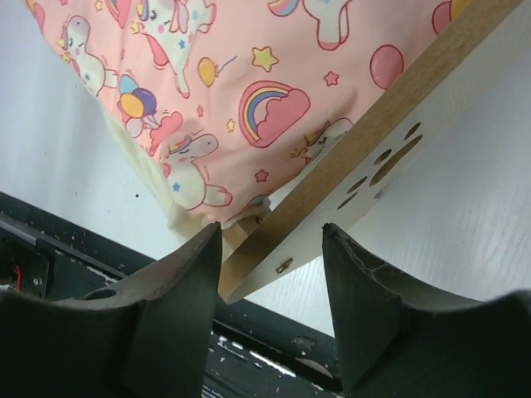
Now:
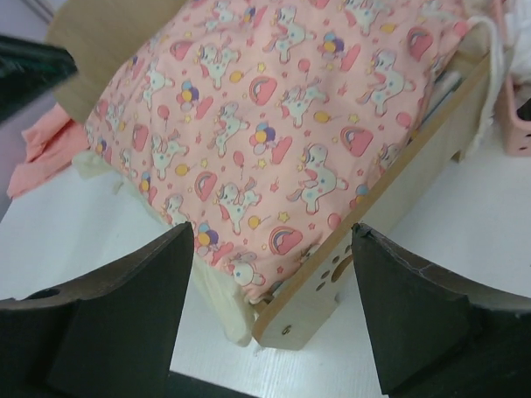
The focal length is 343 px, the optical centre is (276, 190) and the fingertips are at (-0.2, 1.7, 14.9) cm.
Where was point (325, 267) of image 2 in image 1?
[359, 175]
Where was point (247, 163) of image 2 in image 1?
out of view
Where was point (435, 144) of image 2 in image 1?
out of view
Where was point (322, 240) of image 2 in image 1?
[356, 114]
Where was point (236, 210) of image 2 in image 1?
[178, 45]
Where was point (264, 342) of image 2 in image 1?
[245, 289]
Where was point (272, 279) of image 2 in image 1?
[247, 193]
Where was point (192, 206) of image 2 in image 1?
[108, 41]
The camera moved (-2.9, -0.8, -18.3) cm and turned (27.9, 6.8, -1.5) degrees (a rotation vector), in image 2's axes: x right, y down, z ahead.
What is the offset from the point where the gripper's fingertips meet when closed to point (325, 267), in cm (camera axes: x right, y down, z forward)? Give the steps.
Match in image 1: (359, 175)
Lens distortion: small
Corrected for the turn = (359, 175) rotated by (-27.9, -6.8, 1.5) degrees = (321, 353)
Disparity in y = 353 - 267 = 86 px
Pixels from centre = 353 - 190 = 163 px
Depth = (focal length * move down - pixels from centre * move ahead) / disparity = (343 * (-0.8) - 163 * (-18.3)) / 86 = (-274.4 - (-2982.9)) / 86 = 2708.5 / 86 = 31.5 cm
Right of the camera = (x - centre x) * depth / focal length = (325 - 276) * 31.5 / 343 = 4.5 cm
Down from the camera = (y - centre y) * depth / focal length = (267 - 190) * 31.5 / 343 = 7.1 cm
Offset = (right, down, depth) - fingertips = (4.5, 7.1, 31.5) - (-0.2, 1.7, 14.9) = (4.7, 5.4, 16.6) cm
Between the fingers? no
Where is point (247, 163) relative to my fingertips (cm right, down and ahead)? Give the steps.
Match in image 1: out of view, so can't triangulate
Depth ≈ 36.2 cm
Right of the camera = (x - centre x) * depth / focal length = (247 - 276) * 36.2 / 343 = -3.1 cm
Down from the camera = (y - centre y) * depth / focal length = (163 - 190) * 36.2 / 343 = -2.8 cm
Offset = (right, down, depth) - fingertips = (-3.1, -2.8, 36.2) - (-0.2, 1.7, 14.9) = (-2.9, -4.5, 21.3) cm
Between the fingers? no
